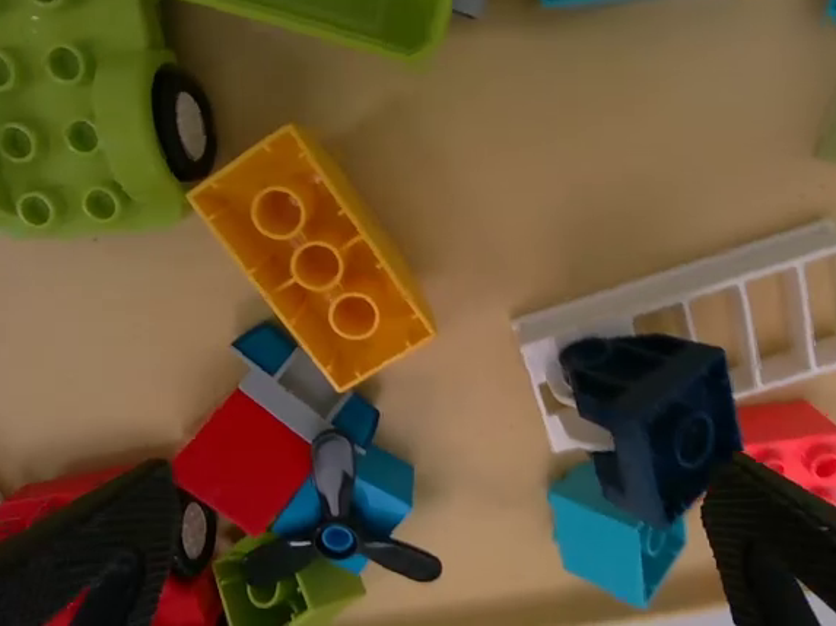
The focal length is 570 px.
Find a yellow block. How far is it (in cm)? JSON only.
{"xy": [312, 264], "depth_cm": 15.0}
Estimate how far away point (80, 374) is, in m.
0.18
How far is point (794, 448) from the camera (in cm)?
16.8
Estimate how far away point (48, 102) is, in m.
0.13
